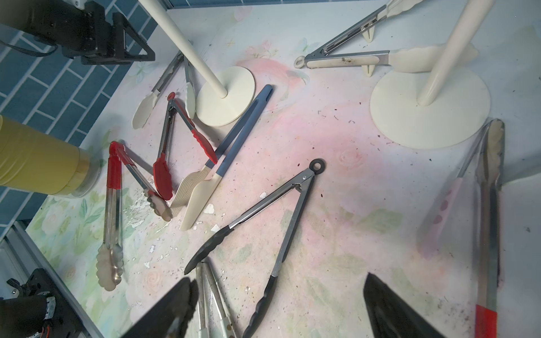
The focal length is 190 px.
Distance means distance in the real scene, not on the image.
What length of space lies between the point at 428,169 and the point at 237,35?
0.477m

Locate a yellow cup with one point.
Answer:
(38, 158)

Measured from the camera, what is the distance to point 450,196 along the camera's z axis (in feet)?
0.725

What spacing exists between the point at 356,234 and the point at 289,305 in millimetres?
125

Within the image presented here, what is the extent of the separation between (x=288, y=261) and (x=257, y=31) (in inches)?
18.47

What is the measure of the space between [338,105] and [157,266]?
40.6cm

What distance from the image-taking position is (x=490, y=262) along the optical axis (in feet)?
0.623

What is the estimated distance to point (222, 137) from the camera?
37.9 cm

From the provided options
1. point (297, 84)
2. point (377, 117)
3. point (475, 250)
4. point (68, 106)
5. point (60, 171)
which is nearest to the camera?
point (475, 250)

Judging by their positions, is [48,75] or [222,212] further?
[48,75]

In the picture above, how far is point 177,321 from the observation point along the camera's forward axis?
81mm

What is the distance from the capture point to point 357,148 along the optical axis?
28.8 cm

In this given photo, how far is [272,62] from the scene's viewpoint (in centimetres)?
40.0

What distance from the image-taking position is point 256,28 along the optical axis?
0.453 metres

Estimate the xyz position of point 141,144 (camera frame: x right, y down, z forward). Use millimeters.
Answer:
(-313, -68, 449)

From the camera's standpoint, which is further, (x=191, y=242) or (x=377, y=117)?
(x=191, y=242)

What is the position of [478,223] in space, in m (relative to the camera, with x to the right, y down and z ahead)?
(0.238, 0.052, 0.219)

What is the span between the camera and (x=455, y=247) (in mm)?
218
